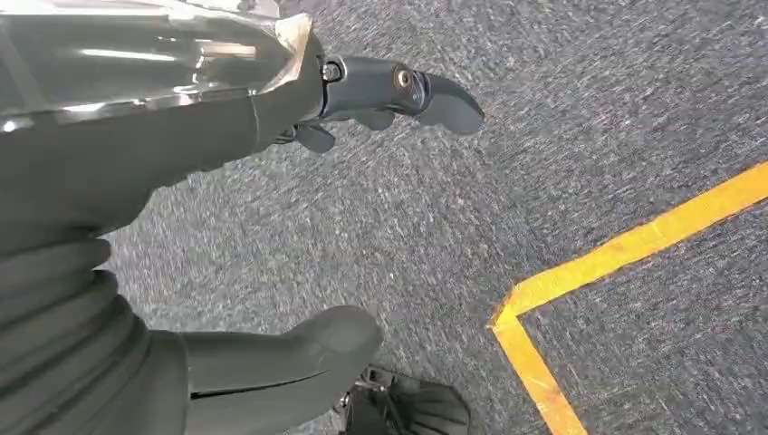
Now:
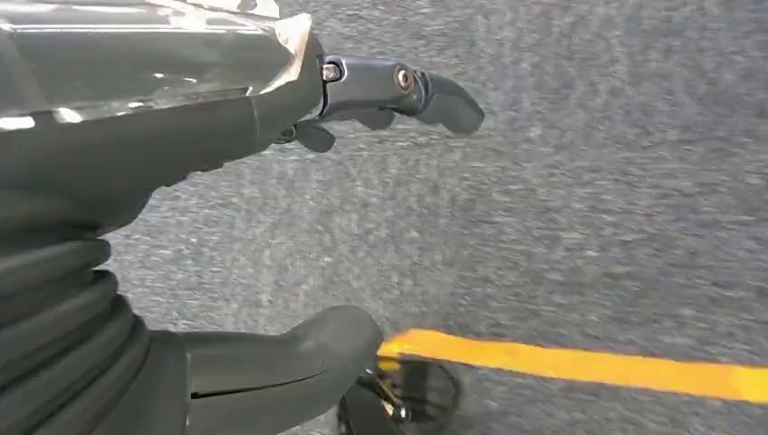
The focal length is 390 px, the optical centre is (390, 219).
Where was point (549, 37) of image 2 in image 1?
[555, 64]
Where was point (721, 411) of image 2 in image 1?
out of view
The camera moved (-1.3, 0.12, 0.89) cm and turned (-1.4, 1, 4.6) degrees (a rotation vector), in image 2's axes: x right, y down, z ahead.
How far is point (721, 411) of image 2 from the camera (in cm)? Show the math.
In image 1: out of view, so can't triangulate
Depth by eye ~ 39.2 cm
